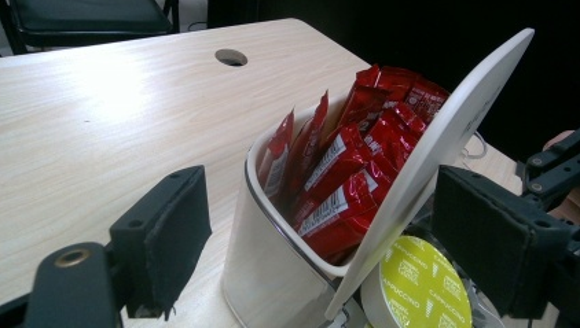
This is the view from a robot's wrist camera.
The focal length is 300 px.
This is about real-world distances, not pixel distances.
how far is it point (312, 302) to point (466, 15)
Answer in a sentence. The distance from point (312, 302) to point (466, 15) is 35.7 in.
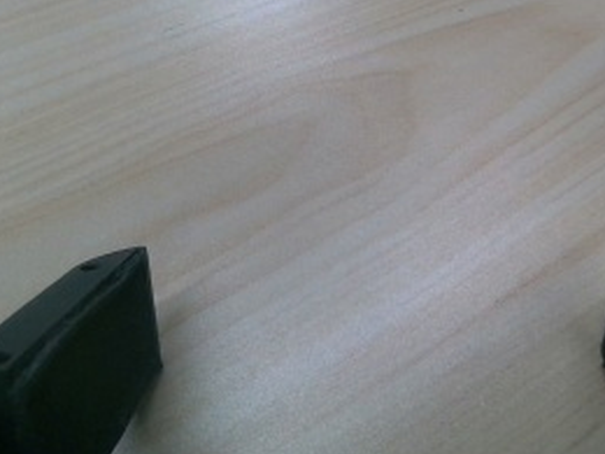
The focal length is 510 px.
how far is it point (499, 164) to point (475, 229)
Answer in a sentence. The distance from point (499, 164) to point (475, 229) is 0.8 in.
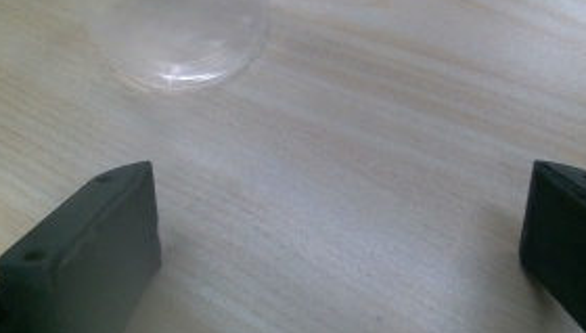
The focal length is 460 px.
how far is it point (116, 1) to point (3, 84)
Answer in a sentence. The distance from point (116, 1) to point (3, 84) is 2.1 in.
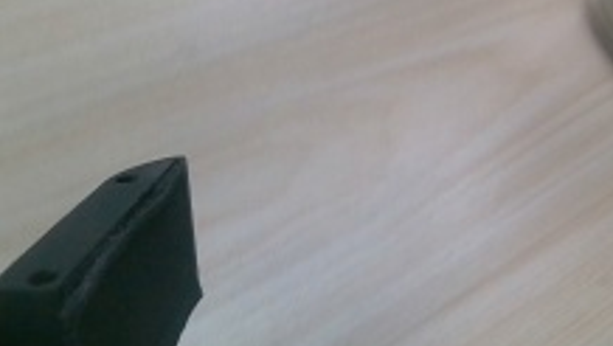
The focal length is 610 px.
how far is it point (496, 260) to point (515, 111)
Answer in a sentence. The distance from point (496, 260) to point (515, 111) is 2.1 in.
